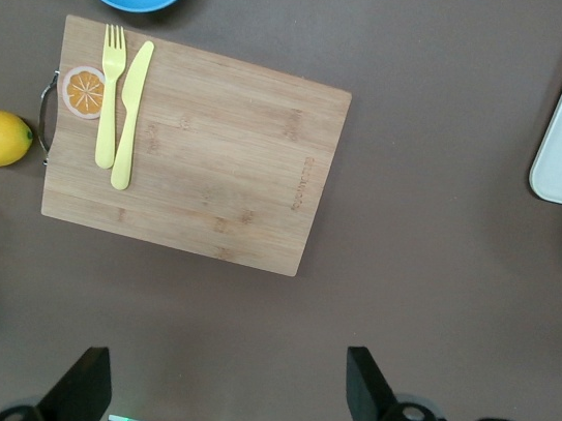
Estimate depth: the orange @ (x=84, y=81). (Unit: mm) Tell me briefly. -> Relative to the camera, the orange @ (x=84, y=81) sits at a depth of 448 mm.
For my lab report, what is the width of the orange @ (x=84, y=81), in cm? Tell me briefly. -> From the image, the width of the orange @ (x=84, y=81) is estimated at 4.6 cm.
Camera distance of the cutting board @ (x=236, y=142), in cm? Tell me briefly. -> The z-distance from the camera to the cutting board @ (x=236, y=142) is 47.0 cm.
